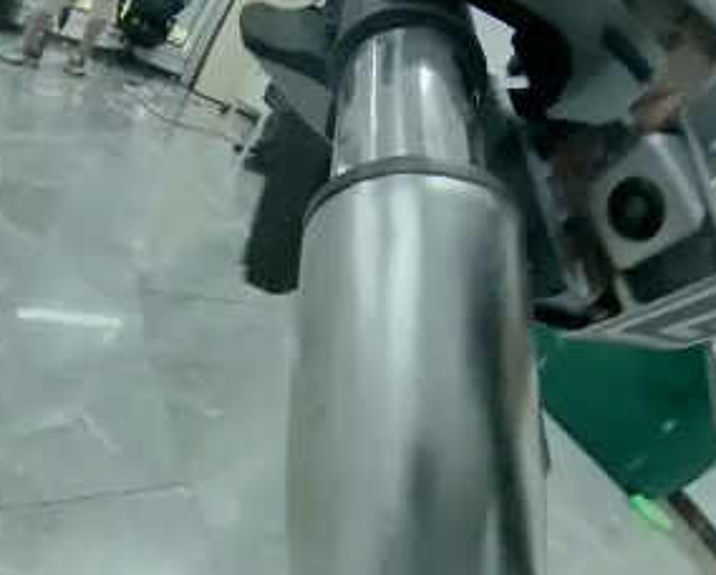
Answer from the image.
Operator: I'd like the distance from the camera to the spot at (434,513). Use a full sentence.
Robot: The spot at (434,513) appears at a camera distance of 6.4 cm.
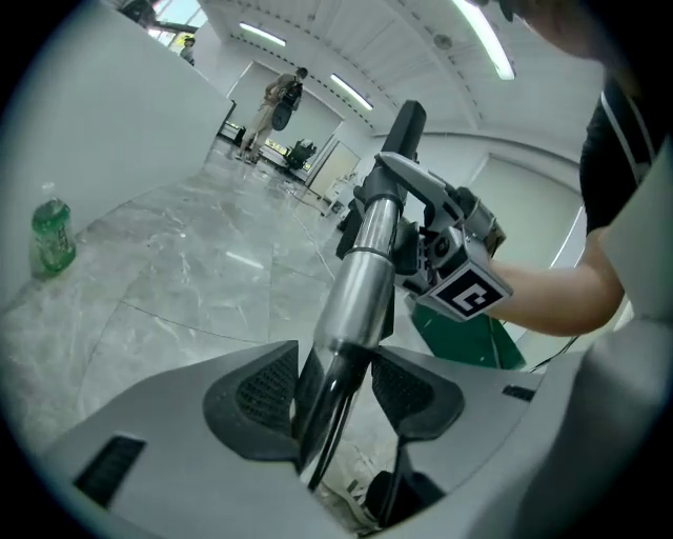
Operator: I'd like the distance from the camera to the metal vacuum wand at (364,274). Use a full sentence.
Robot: The metal vacuum wand at (364,274) appears at a camera distance of 9.5 cm.
